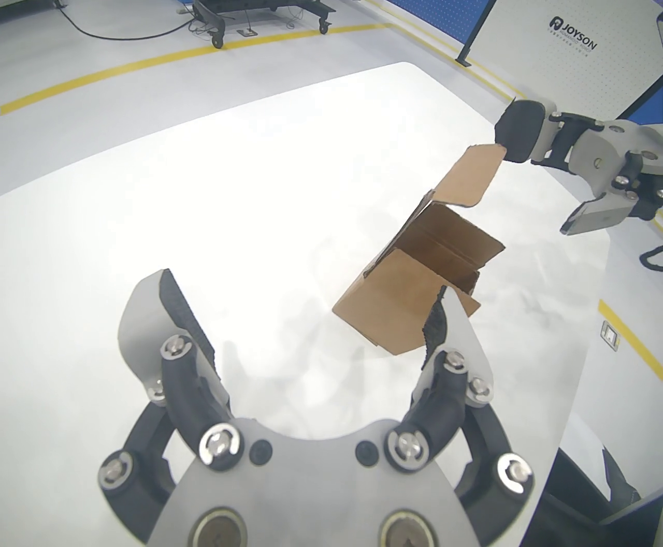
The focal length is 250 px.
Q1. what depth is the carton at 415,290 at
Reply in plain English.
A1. The depth at the carton at 415,290 is 172 mm.

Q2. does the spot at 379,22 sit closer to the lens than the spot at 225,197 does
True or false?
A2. False

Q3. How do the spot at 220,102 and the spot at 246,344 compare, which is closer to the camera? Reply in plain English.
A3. Between the spot at 220,102 and the spot at 246,344, the lens is nearest to the spot at 246,344.

